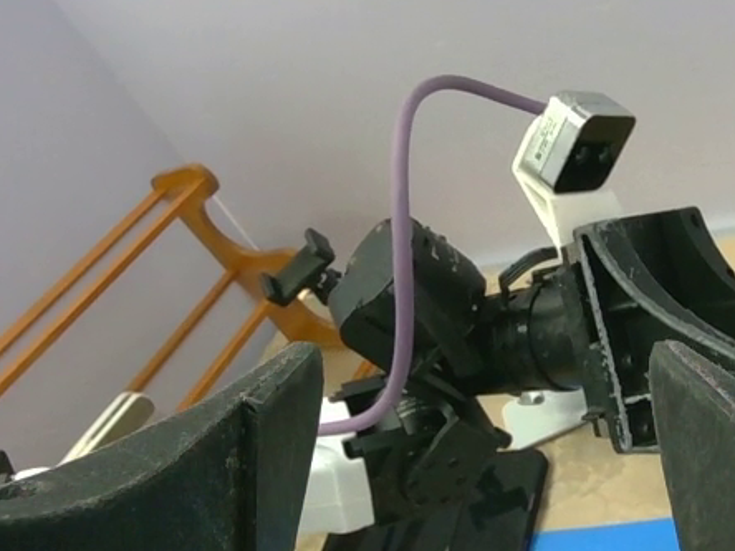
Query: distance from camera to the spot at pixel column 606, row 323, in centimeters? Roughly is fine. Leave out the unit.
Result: 29
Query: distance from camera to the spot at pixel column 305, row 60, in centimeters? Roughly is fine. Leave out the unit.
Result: 85
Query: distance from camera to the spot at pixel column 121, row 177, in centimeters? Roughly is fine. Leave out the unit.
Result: 100
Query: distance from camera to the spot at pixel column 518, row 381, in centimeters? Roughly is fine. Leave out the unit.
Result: 36
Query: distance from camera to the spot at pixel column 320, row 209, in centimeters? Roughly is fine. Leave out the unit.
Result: 102
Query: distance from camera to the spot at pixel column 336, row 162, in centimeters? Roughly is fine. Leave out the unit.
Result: 94
